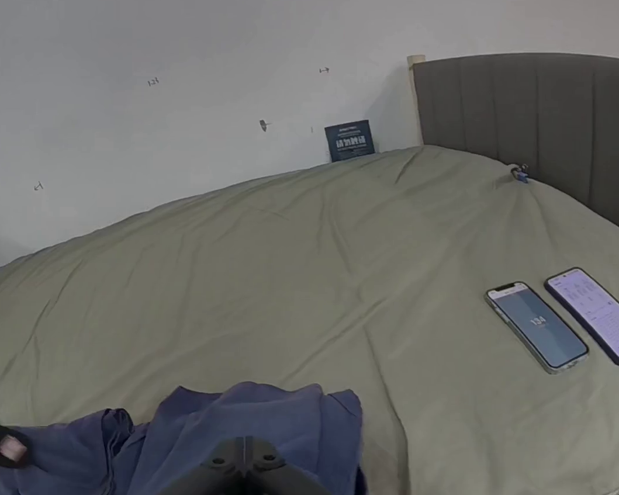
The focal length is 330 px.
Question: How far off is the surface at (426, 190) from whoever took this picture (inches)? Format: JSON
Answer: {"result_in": 27.6}

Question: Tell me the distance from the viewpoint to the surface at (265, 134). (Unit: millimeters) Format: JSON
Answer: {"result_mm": 1207}

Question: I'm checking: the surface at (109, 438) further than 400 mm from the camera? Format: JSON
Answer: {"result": false}

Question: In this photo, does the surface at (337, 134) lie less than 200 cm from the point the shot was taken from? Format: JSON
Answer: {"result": true}

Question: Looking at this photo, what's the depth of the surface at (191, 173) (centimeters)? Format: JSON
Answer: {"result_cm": 120.8}

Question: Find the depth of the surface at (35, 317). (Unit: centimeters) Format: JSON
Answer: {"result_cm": 54.3}

